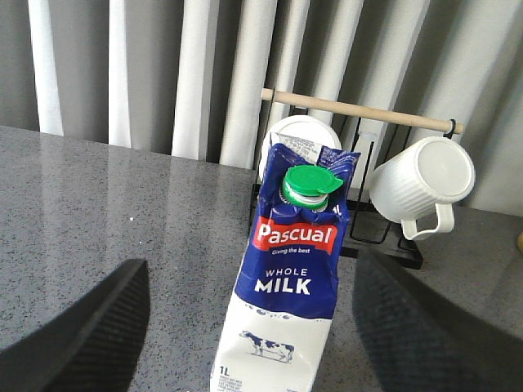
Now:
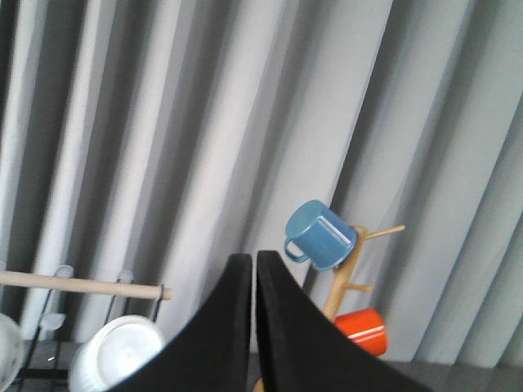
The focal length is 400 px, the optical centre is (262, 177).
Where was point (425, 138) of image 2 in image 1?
out of view
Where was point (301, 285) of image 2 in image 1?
out of view
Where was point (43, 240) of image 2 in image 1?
[323, 88]
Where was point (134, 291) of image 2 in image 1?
[428, 123]
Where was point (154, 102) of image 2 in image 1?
out of view
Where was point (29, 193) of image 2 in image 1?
[311, 46]
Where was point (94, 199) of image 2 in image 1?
[361, 52]
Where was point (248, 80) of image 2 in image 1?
out of view
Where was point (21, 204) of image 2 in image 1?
[306, 55]
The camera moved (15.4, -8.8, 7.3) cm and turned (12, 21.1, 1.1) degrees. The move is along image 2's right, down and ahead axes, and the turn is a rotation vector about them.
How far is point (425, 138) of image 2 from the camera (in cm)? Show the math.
Match in image 1: out of view, so can't triangulate
Estimated depth ≈ 66.0 cm
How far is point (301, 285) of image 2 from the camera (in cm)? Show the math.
Match in image 1: out of view, so can't triangulate
Estimated depth ≈ 67.7 cm
